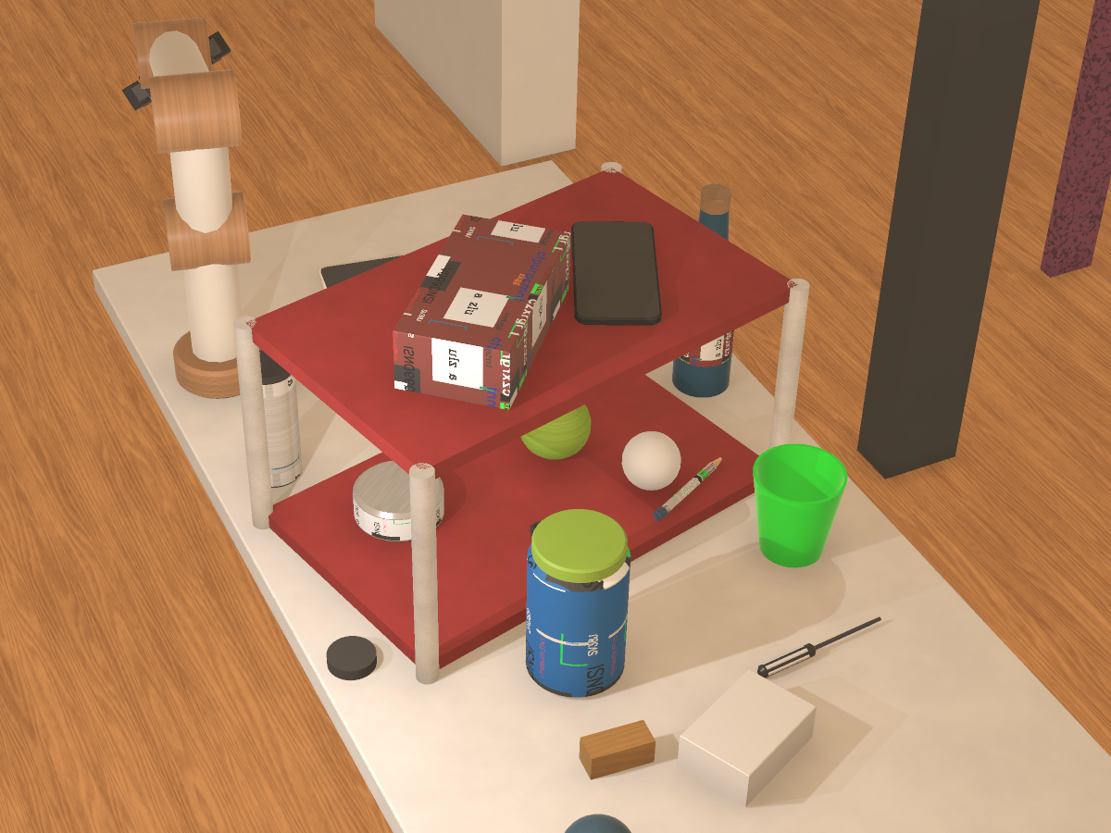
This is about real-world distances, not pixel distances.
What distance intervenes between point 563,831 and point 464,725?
0.467 ft

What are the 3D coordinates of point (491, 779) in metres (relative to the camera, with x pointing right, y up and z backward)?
(-0.053, -0.302, -1.667)

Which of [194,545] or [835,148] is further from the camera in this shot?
[835,148]

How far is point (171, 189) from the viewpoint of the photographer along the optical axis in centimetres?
403.3

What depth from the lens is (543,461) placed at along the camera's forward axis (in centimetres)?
196.9

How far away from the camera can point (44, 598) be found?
3.10 m

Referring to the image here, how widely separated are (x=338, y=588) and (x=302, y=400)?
29.3 centimetres

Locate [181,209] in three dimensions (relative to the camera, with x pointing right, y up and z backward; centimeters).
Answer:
(-36.2, 20.0, -193.9)

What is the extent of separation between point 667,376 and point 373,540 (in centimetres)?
40.3

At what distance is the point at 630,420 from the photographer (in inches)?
79.63

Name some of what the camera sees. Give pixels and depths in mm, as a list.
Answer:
- box (482,312): 1684 mm
- pencil (686,490): 1925 mm

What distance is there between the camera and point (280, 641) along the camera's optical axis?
3.03 metres

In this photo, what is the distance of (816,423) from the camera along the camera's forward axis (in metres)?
3.48

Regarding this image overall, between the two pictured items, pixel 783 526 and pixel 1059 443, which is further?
pixel 1059 443

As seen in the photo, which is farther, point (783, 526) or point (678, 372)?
point (678, 372)

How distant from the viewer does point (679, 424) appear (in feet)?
6.63

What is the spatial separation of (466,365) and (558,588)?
0.655ft

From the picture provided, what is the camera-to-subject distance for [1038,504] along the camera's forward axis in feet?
10.89
